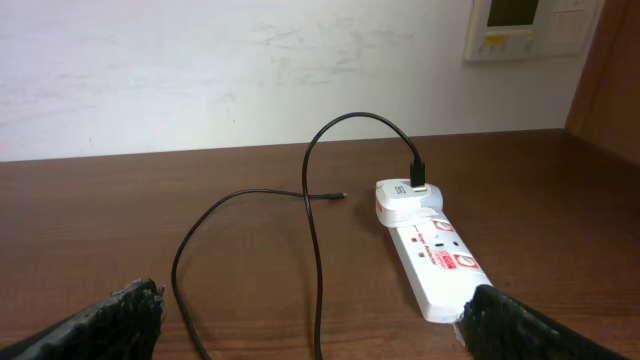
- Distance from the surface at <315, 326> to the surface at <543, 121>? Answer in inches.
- Somewhere around 25.4 in.
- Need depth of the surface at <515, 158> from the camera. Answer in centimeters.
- Estimated at 55.1 cm.
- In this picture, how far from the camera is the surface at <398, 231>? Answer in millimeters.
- 346 mm, roughly.
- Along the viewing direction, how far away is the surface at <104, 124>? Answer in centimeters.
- I'd estimate 57.7 cm.
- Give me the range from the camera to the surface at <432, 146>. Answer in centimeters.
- 60.1 cm from the camera.
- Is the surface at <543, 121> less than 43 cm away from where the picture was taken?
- no
